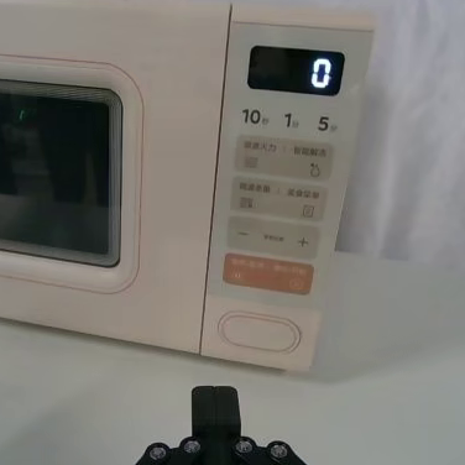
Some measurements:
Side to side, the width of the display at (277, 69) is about 2.4 cm.
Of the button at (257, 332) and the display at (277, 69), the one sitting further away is the button.
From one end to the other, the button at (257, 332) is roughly 5.6 cm.
